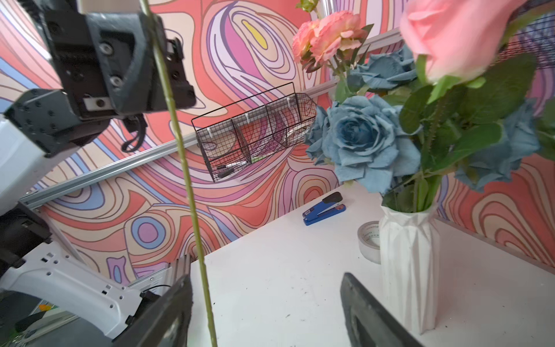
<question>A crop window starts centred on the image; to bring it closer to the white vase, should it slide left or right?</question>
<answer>right</answer>
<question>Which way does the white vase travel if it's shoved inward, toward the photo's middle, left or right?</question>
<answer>left</answer>
